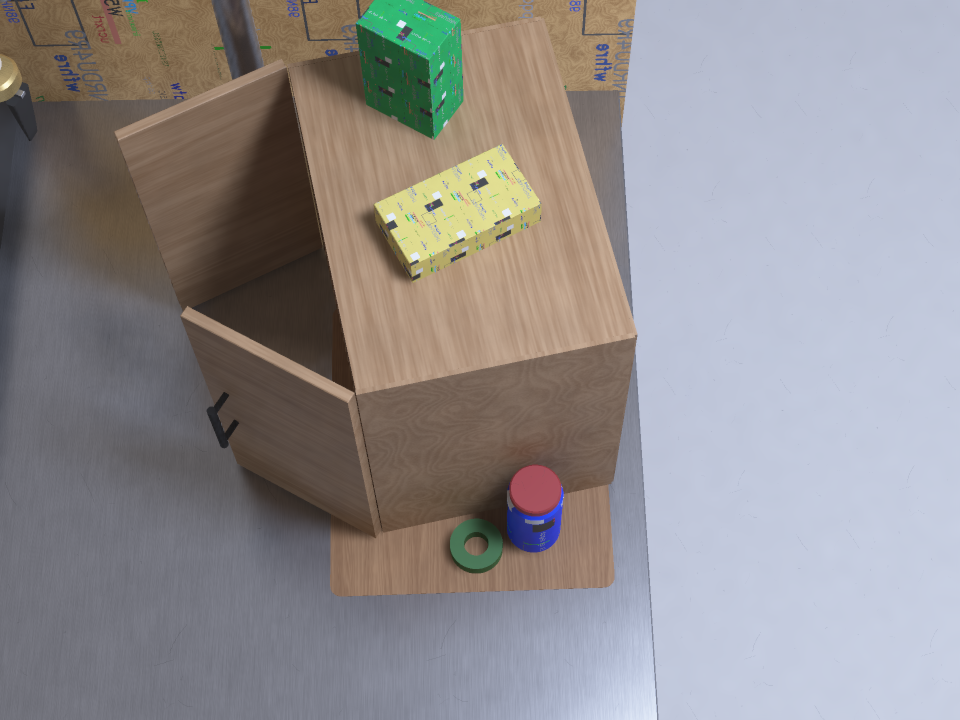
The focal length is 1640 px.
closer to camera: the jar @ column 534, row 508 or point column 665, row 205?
The jar @ column 534, row 508.

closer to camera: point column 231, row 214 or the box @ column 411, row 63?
The box @ column 411, row 63.

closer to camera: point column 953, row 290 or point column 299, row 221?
Point column 299, row 221.

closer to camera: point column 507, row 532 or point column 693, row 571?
Point column 507, row 532.

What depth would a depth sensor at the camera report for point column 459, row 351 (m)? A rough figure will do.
1.8 metres.

